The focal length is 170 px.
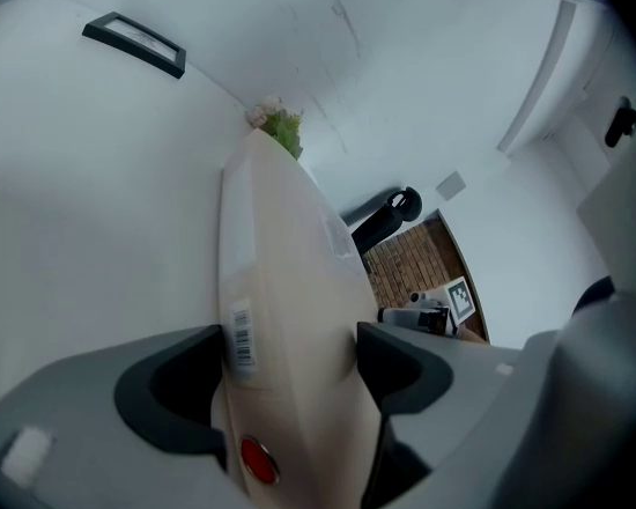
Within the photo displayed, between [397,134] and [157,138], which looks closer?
[157,138]

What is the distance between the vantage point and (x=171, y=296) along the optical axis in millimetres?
87

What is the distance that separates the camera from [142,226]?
0.08m

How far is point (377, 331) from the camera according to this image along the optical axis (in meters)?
0.07

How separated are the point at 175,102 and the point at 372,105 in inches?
20.37

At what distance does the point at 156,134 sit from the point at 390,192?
1195 mm

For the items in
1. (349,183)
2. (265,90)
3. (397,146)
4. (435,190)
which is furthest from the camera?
(435,190)

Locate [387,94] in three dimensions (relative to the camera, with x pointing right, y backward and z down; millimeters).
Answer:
(221, -383, -459)

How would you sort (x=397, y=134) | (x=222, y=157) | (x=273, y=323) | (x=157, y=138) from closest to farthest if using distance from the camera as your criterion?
1. (x=273, y=323)
2. (x=157, y=138)
3. (x=222, y=157)
4. (x=397, y=134)

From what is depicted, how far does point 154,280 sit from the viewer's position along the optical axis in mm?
80

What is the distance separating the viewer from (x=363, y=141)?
1.833 ft

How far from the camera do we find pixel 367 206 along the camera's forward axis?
115.1cm

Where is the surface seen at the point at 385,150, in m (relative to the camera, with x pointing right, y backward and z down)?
(0.294, -0.649, -0.427)

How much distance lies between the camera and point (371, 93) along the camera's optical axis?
0.37m

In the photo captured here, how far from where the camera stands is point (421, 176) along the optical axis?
0.99 meters

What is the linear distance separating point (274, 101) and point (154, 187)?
316 mm

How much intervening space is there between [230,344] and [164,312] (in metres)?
0.05

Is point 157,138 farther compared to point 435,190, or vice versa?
point 435,190

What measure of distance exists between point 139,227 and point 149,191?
0.108 feet

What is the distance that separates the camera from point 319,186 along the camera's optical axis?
0.74 m

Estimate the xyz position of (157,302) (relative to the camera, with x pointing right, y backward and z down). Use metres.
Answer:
(-0.094, -0.077, 0.031)

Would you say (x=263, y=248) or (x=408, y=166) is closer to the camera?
(x=263, y=248)

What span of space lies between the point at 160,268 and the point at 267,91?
1.400 feet
